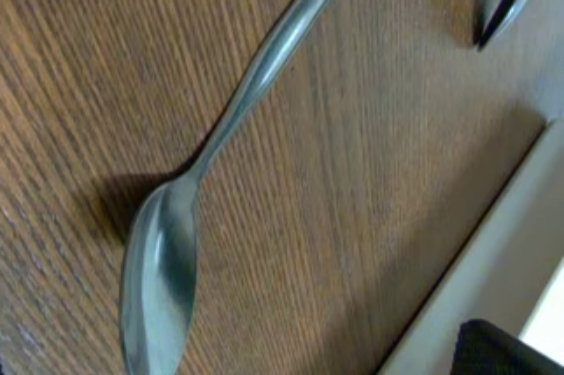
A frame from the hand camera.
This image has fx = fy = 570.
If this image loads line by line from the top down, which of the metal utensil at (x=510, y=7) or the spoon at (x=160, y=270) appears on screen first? the metal utensil
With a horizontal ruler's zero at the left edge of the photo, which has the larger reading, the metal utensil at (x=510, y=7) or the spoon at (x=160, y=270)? the metal utensil
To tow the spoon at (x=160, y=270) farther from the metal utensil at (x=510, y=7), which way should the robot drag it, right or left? left
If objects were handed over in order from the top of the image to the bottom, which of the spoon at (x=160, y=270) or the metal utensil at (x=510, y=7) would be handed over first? the metal utensil
